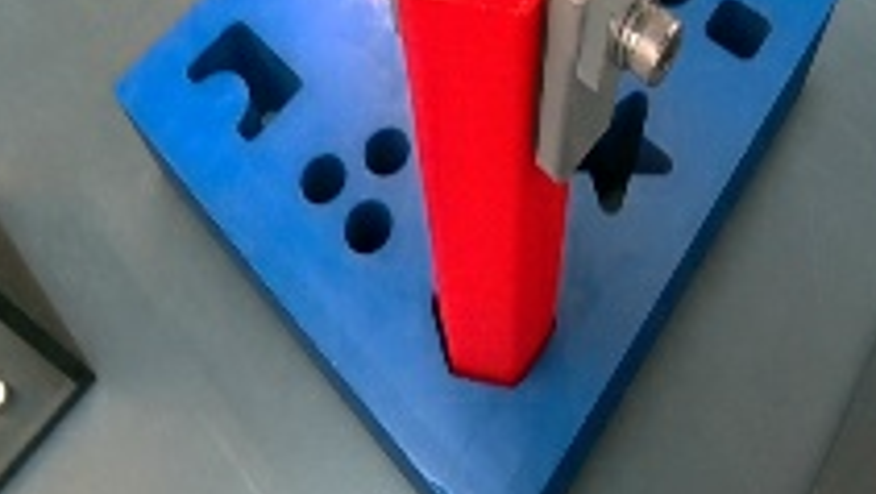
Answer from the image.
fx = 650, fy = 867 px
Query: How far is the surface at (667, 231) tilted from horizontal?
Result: 1 degree
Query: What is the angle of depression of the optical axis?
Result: 60 degrees
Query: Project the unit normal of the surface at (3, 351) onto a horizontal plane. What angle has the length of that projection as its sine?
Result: 2 degrees
